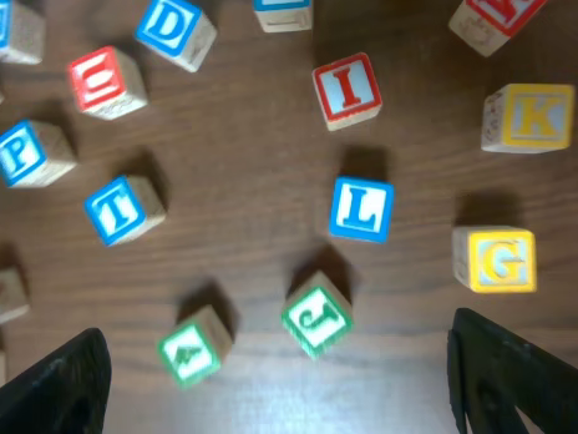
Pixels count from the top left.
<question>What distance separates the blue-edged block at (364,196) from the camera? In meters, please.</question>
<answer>~0.210 meters</answer>
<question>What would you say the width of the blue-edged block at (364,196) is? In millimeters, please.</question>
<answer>~30 millimeters</answer>
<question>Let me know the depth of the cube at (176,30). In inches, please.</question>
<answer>~8.8 inches</answer>
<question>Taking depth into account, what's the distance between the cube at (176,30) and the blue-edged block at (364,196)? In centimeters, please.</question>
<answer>~13.8 centimeters</answer>
